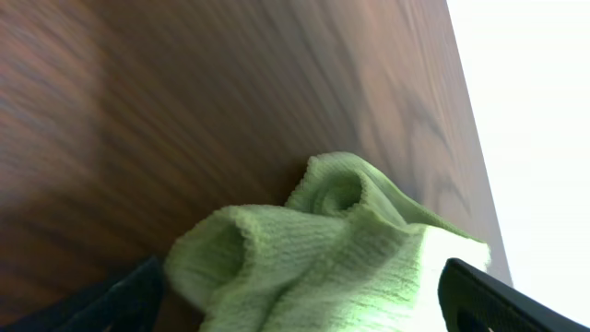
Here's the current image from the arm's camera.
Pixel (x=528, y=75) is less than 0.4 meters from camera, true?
Yes.
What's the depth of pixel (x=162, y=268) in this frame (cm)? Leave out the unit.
9.8
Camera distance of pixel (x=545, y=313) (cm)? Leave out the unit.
6.1
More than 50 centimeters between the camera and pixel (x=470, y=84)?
No.
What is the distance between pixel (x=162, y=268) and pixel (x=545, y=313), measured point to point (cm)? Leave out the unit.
10.2
